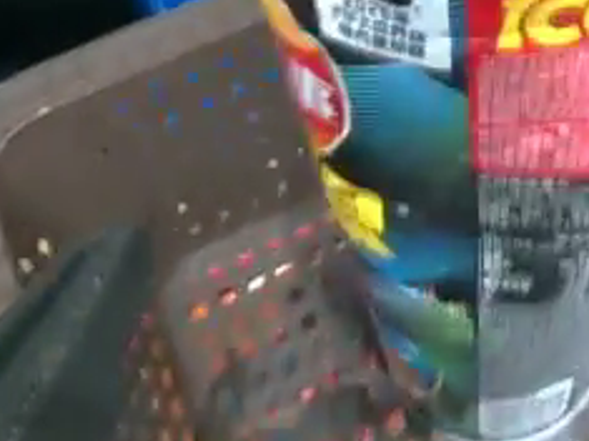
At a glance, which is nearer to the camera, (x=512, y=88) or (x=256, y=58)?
(x=512, y=88)

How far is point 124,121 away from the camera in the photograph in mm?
259

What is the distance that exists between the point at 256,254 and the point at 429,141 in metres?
0.183

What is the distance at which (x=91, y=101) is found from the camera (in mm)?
252

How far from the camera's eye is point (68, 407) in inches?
3.89

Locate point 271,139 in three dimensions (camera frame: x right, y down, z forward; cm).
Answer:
(-0.7, -2.7, 28.0)

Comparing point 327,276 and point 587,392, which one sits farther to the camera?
point 327,276

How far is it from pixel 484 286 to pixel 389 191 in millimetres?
32

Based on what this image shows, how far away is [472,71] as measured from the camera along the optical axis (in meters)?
0.110

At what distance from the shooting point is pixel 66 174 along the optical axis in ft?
0.852

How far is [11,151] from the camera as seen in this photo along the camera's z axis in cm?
24.8

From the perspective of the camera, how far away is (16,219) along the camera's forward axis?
24.6cm

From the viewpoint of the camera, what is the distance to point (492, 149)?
123 mm

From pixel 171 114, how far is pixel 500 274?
0.457ft

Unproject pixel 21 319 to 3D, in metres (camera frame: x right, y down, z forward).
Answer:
(-0.032, 0.012, 0.102)

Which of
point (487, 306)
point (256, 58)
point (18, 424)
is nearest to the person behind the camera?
point (18, 424)

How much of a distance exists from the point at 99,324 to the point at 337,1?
0.169 feet

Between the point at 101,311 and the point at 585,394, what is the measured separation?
6.67 inches

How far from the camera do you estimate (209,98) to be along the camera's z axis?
0.263m

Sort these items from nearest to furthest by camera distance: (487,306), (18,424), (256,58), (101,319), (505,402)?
1. (18,424)
2. (101,319)
3. (487,306)
4. (505,402)
5. (256,58)

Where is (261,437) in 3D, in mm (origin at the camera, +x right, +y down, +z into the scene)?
(-10, 71, 273)

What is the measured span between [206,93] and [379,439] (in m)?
0.123

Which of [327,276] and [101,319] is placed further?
[327,276]
